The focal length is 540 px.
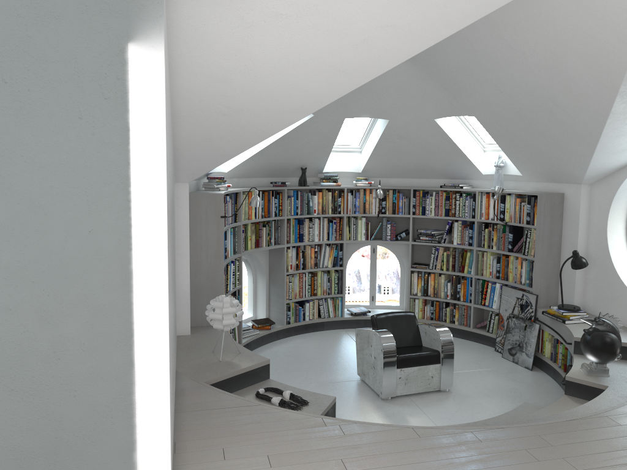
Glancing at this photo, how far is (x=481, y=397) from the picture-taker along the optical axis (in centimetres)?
556

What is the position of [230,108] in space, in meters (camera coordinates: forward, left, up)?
(3.85, 0.59, 0.78)

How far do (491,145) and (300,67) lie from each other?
4418mm

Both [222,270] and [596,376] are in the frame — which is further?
[222,270]

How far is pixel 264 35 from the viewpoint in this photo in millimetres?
3096

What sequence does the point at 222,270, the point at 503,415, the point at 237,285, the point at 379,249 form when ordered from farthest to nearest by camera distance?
the point at 379,249, the point at 237,285, the point at 222,270, the point at 503,415

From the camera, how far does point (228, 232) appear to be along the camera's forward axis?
620 cm

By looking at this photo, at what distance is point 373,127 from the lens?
7311 millimetres

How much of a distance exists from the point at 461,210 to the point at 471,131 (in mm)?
1078

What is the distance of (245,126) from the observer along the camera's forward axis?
413 cm

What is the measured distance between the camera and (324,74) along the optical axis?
3530 mm

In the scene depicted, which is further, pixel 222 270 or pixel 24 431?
pixel 222 270

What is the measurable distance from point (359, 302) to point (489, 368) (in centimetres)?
2754

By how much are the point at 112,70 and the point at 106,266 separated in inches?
35.4

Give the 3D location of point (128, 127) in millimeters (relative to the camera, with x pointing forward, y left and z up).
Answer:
(2498, 850, 420)

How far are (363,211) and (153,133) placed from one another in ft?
17.8

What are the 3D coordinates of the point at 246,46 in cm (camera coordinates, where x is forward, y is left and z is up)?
(317, 39, 101)

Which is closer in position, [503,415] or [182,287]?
[503,415]

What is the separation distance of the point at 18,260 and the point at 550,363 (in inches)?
222

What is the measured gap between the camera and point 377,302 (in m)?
34.0

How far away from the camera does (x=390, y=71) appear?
5975mm

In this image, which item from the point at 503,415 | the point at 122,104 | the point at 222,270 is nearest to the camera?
the point at 122,104

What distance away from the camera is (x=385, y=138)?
7103mm
